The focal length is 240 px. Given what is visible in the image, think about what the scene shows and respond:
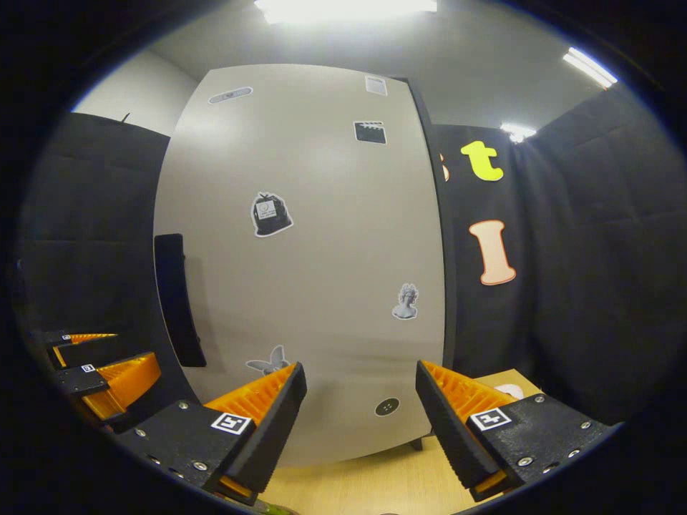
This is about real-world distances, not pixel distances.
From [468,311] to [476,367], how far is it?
0.898 feet

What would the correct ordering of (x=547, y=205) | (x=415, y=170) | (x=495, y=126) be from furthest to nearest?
(x=495, y=126)
(x=547, y=205)
(x=415, y=170)

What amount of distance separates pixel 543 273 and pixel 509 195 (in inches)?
16.74

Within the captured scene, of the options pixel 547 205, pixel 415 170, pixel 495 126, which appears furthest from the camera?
pixel 495 126

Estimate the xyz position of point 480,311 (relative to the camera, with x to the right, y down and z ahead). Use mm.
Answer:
(515, 231, 730)

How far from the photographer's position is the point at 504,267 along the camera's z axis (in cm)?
75.9

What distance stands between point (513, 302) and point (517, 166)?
752 millimetres

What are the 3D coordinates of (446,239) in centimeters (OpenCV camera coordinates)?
(13.9, -2.9, 28.5)

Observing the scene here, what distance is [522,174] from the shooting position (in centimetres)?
78.2

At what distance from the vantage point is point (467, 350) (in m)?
0.700

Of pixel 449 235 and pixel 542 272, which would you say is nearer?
pixel 449 235

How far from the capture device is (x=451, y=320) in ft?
0.935

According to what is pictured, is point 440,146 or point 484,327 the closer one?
point 484,327

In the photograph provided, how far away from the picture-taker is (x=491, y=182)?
32.67 inches

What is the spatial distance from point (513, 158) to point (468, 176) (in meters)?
0.345

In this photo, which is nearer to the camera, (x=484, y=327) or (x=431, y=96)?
(x=484, y=327)

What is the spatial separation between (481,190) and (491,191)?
0.050m

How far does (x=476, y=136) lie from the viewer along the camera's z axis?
0.872 meters

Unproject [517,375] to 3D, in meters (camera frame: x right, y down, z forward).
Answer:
(0.619, 0.485, 0.537)

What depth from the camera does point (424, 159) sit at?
0.287 m

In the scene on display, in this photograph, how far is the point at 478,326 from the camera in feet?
2.357

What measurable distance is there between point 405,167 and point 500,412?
11.94 inches

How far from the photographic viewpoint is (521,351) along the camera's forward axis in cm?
67.6
